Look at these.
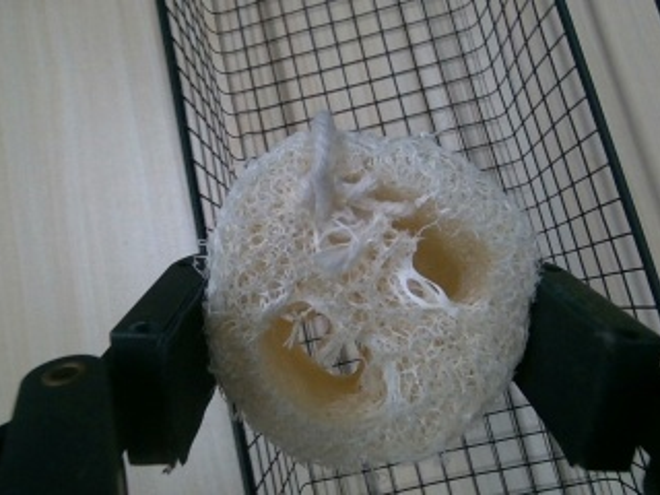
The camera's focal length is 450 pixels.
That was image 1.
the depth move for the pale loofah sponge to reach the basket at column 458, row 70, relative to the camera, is farther
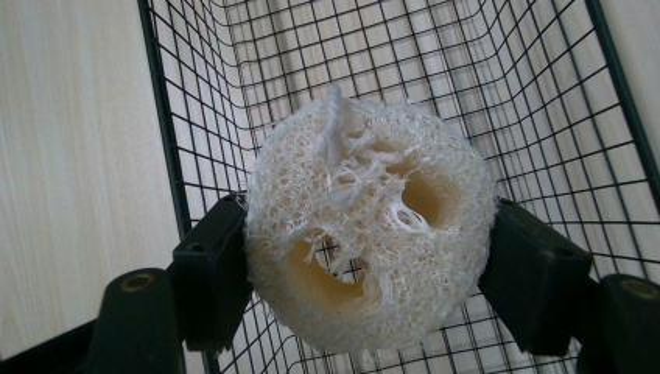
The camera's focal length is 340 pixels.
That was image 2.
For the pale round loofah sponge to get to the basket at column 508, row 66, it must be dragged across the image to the right.
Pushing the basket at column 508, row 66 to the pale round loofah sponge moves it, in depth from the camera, closer
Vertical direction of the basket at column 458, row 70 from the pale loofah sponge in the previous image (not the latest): up
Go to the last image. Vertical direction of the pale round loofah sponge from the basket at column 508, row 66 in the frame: down
